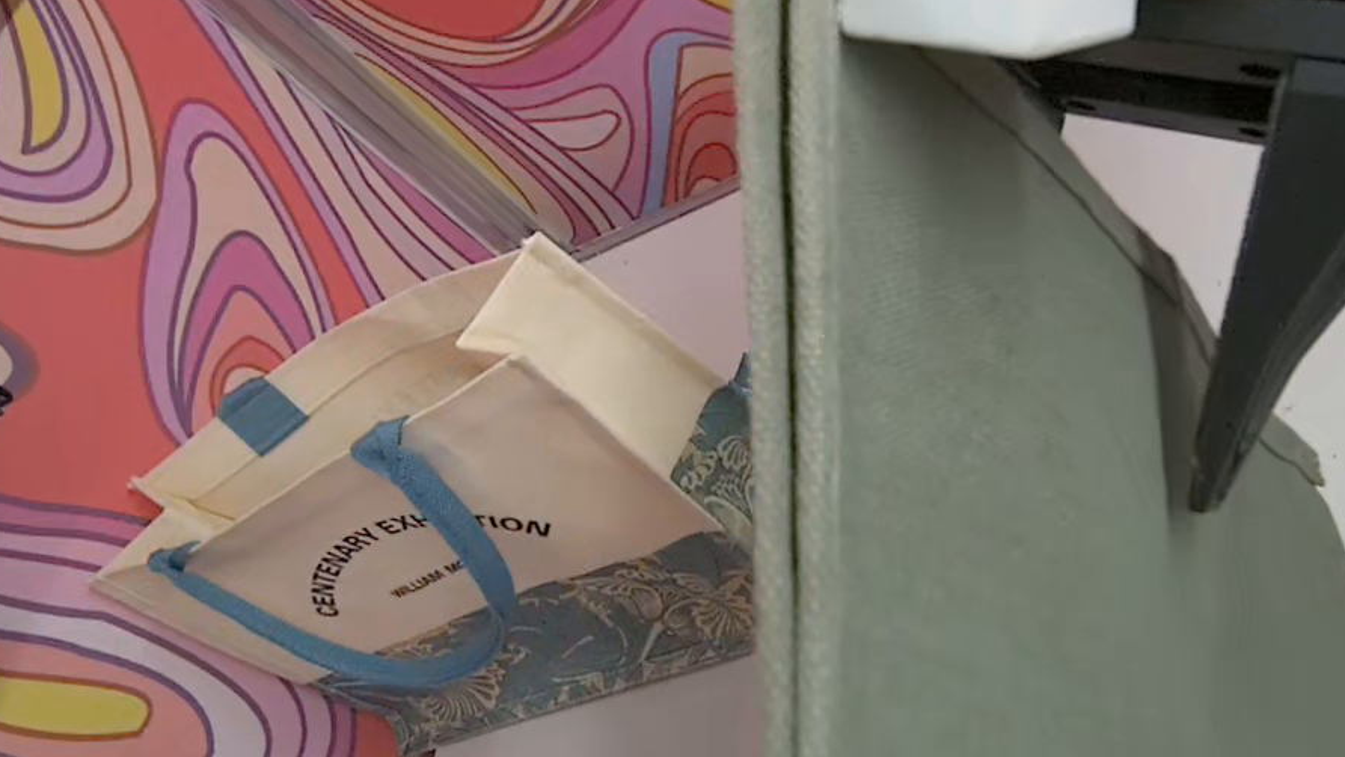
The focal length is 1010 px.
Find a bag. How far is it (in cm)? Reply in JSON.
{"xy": [439, 533], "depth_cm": 49.0}
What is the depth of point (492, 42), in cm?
82.2
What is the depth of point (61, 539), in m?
0.586
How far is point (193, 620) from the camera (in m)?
0.599
